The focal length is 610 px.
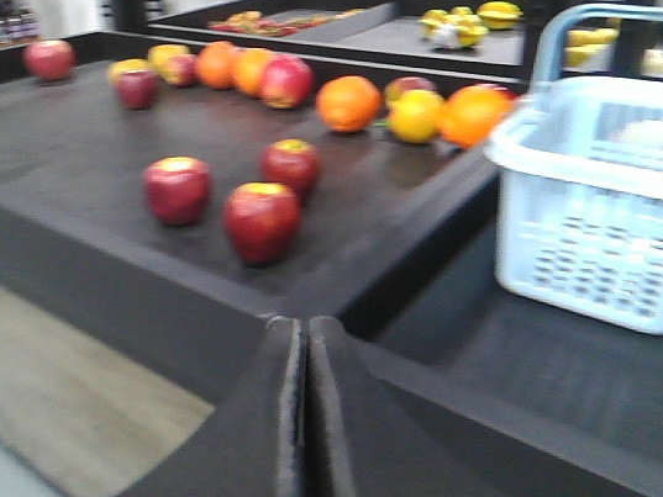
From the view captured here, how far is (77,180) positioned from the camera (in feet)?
2.82

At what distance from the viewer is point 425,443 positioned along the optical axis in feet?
0.26

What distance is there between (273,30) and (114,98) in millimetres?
629

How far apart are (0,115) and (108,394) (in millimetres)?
649

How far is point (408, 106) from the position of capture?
3.025ft

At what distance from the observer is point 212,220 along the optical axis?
29.38 inches

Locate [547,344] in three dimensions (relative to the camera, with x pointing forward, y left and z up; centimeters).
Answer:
(53.6, -18.2, -8.1)

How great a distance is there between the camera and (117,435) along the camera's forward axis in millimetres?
863

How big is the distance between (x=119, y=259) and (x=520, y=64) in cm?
76.5

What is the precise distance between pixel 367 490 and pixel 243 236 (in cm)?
56.1

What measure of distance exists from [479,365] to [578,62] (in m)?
0.90

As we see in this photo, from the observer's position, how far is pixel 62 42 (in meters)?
1.36

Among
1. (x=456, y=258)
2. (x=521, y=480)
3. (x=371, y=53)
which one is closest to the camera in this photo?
(x=521, y=480)

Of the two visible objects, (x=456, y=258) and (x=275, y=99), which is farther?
(x=275, y=99)

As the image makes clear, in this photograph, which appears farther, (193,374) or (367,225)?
(367,225)

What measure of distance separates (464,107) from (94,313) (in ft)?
1.91

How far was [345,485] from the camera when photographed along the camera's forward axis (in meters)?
0.07

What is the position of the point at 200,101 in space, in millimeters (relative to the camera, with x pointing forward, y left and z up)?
(1207, 264, 296)

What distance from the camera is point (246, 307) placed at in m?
0.47

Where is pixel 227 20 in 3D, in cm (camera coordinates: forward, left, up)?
(188.9, 32.9, 72.4)

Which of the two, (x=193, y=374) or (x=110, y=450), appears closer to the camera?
(x=193, y=374)

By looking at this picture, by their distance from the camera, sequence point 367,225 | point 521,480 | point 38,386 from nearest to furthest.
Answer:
1. point 521,480
2. point 367,225
3. point 38,386

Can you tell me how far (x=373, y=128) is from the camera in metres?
1.04
